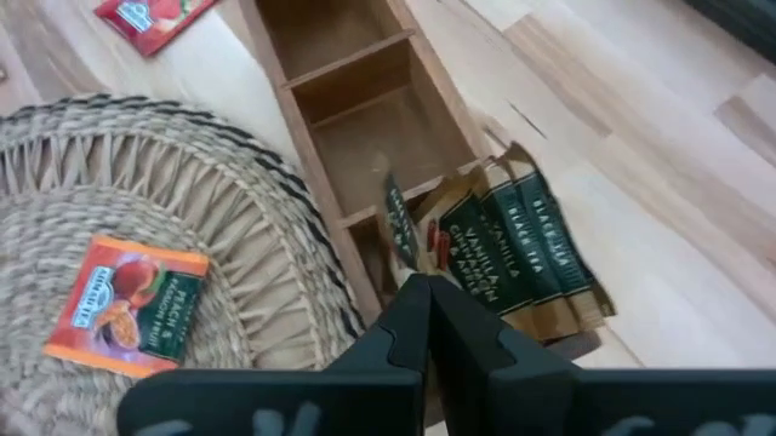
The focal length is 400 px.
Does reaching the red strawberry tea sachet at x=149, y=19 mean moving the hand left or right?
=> Left.
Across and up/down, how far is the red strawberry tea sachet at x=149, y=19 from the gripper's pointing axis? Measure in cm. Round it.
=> 18 cm left / 9 cm up.
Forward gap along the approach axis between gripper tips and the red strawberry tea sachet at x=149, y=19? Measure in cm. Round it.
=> 21 cm.
